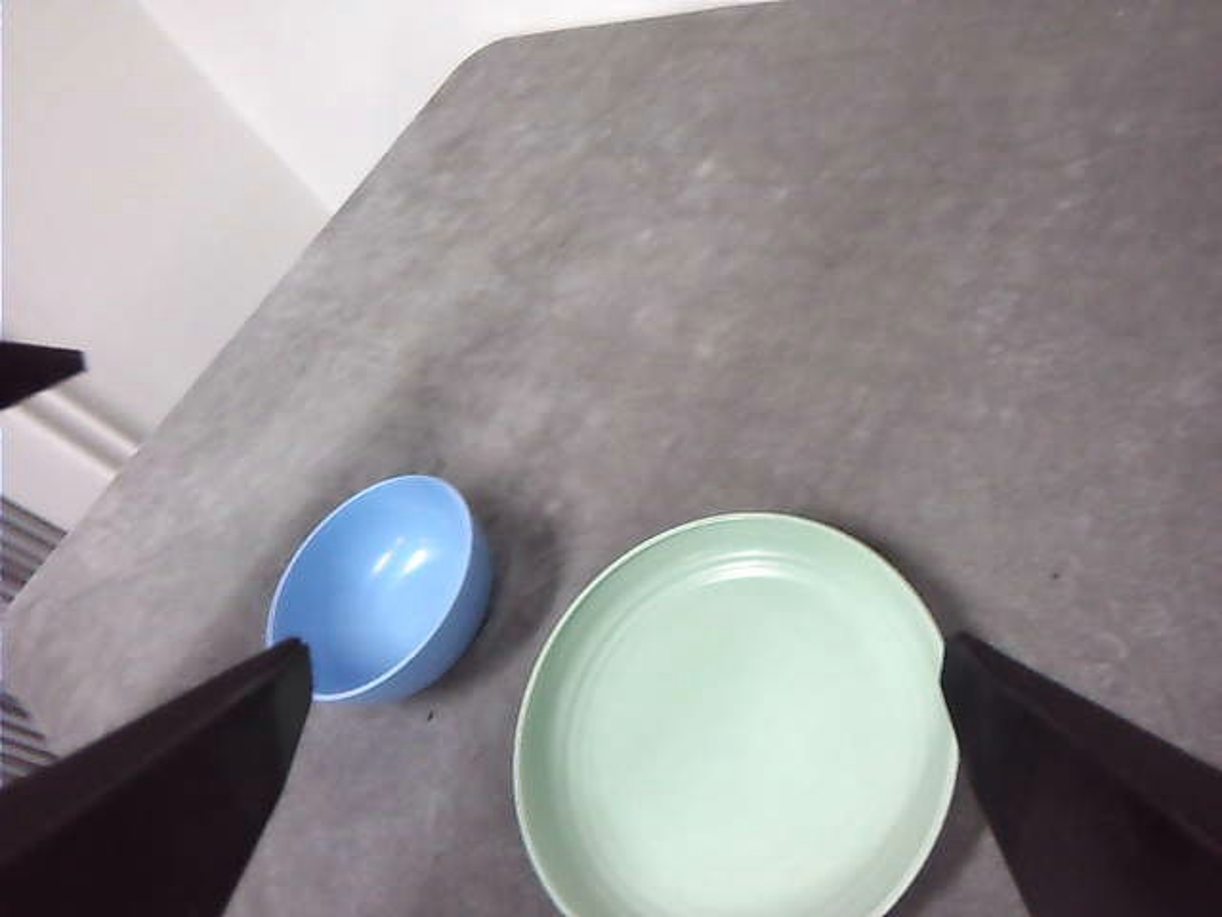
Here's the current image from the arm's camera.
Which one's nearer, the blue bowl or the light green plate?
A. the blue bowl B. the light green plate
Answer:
B
